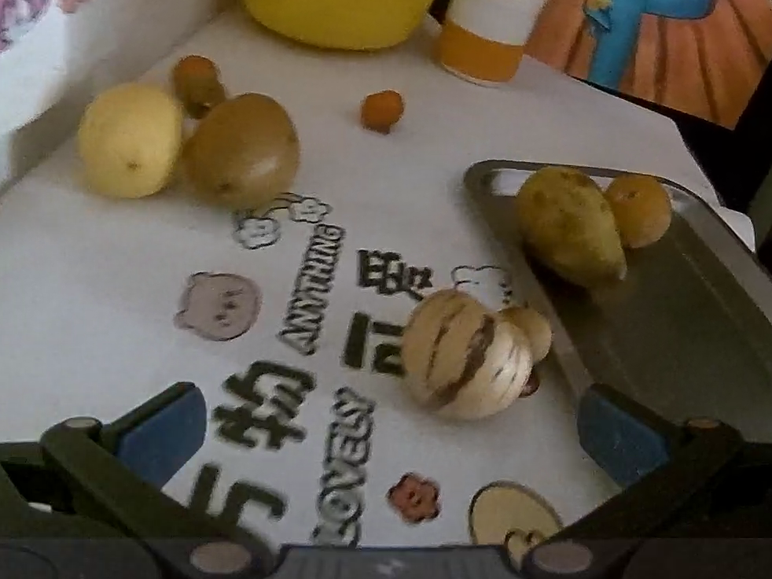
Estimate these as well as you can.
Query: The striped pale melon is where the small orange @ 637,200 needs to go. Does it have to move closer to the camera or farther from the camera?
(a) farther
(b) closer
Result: (b)
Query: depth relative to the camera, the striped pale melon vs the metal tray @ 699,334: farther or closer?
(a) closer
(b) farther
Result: (a)
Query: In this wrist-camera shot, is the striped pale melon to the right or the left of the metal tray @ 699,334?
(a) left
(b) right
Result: (a)
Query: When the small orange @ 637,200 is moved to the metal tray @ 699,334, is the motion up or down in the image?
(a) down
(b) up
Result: (a)
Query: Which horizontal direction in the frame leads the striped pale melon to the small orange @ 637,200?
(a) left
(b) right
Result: (b)
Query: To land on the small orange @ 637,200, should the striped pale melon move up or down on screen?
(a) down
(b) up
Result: (b)
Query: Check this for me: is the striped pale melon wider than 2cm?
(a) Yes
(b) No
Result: (a)
